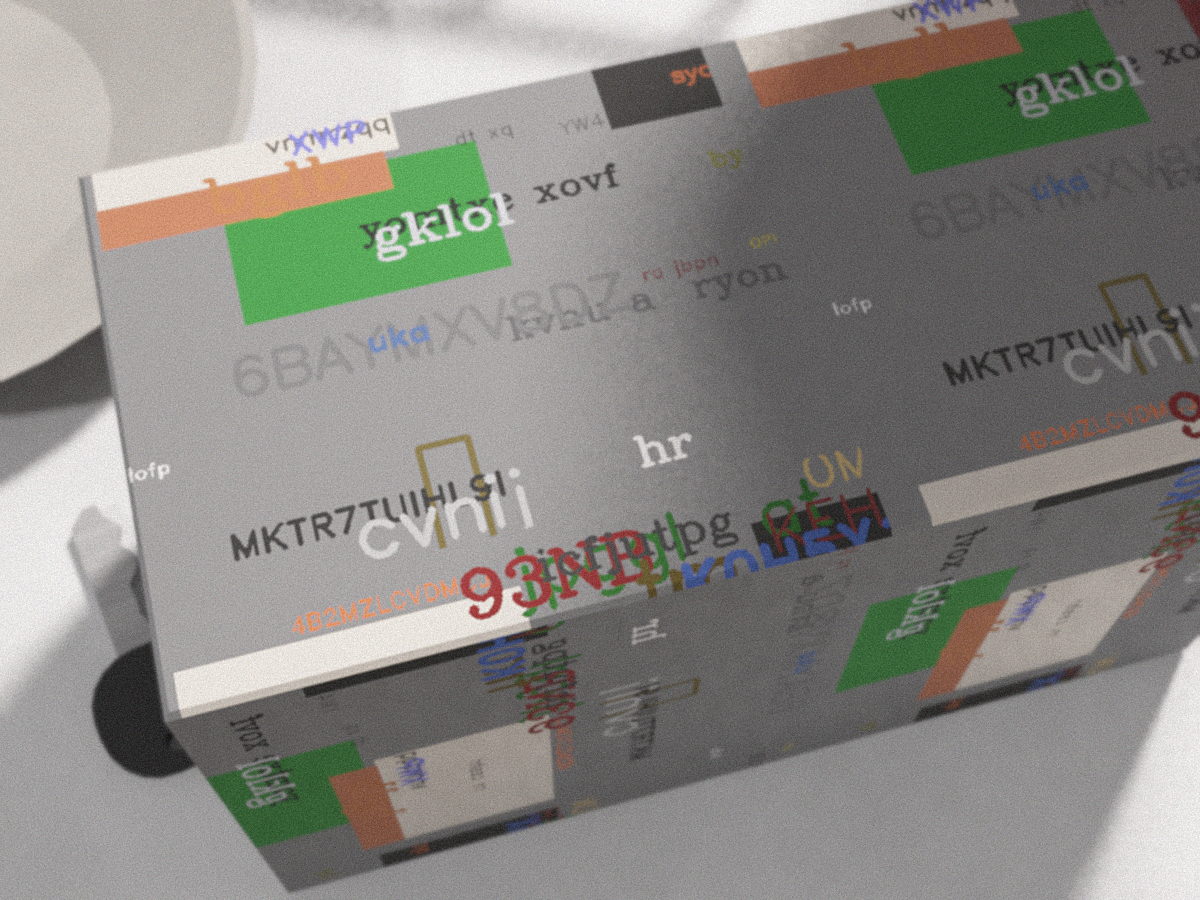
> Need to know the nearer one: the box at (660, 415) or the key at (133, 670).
The box.
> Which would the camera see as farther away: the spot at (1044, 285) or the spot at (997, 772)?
The spot at (997, 772).
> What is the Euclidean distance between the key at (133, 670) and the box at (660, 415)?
Roughly 0.124 metres.
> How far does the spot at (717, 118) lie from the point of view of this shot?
Roughly 0.229 metres.
